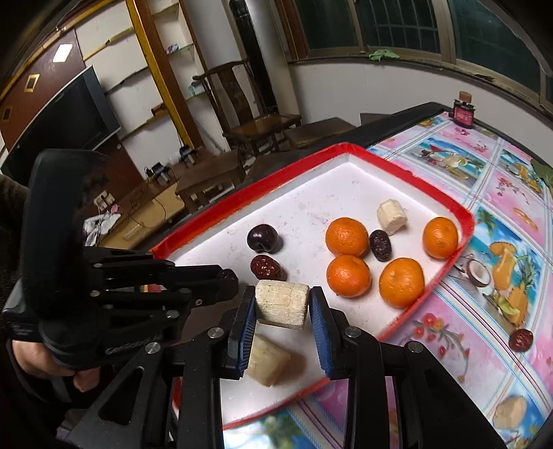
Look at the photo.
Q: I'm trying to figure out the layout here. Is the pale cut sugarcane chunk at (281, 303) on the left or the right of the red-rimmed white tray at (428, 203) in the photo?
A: left
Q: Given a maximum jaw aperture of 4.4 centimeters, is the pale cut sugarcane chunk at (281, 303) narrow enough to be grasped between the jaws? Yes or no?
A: yes
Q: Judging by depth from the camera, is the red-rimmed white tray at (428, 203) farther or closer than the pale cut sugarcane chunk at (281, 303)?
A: farther
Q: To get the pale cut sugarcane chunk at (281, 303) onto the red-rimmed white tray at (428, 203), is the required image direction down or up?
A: up
